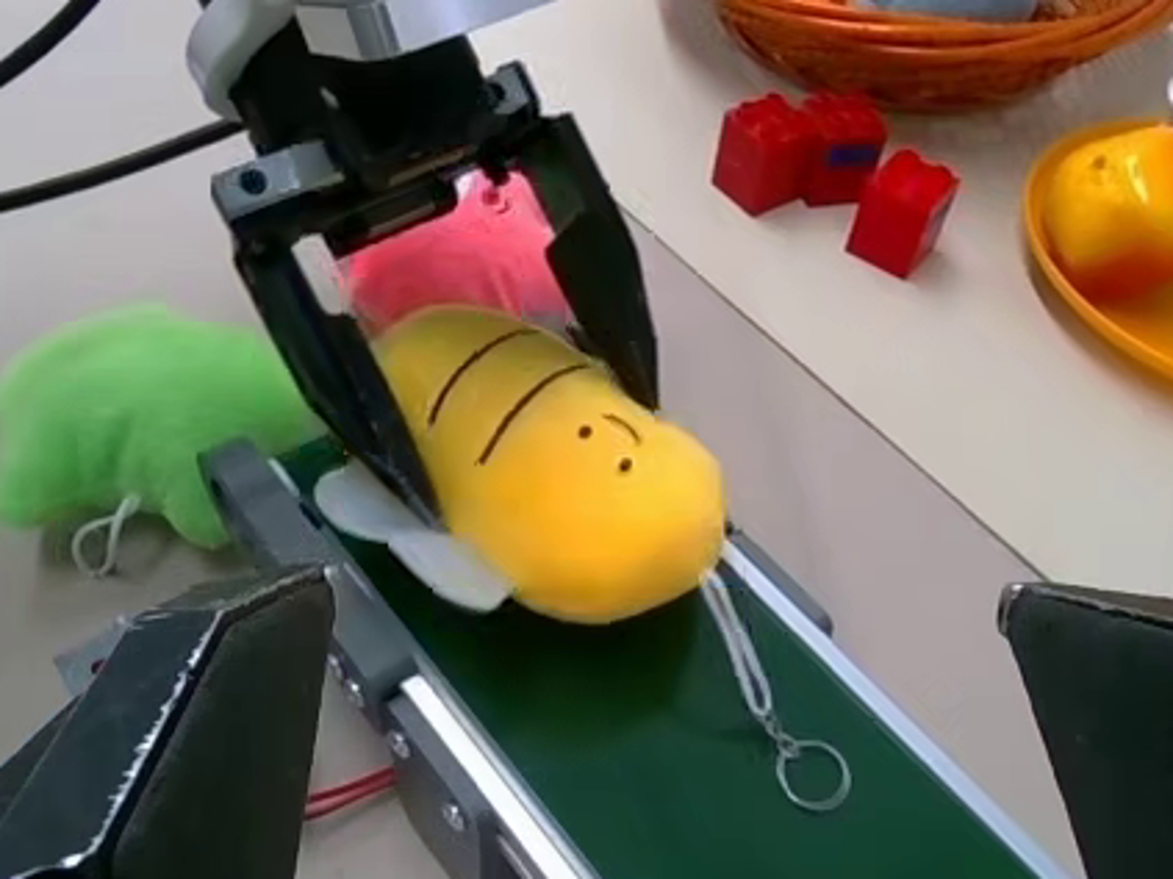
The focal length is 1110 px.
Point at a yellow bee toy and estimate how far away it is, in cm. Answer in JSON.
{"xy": [547, 470], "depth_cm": 25.5}
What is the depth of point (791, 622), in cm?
28.4
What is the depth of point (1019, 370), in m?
0.449
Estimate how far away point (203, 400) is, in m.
0.332
